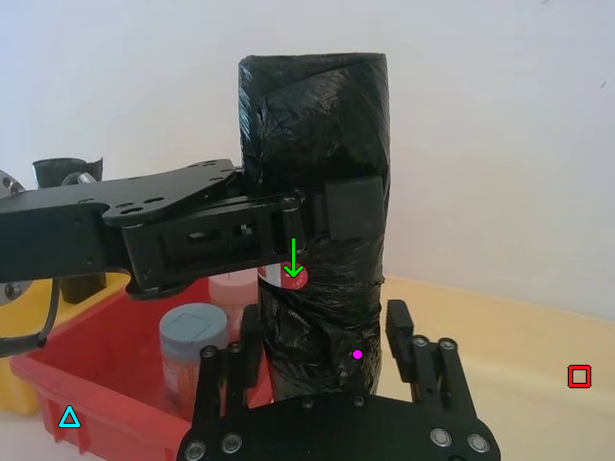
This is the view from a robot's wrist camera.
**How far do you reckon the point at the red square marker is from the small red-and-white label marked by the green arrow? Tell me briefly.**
approx 0.381 m

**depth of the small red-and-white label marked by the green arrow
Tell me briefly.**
0.123 m, roughly.

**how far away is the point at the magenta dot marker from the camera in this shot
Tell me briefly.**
Roughly 0.140 m.

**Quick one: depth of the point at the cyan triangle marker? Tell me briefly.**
I'd say 0.250 m.

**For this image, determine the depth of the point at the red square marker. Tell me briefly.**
It's about 0.362 m away.

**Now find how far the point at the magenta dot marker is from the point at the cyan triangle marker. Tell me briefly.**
The distance is about 0.224 m.

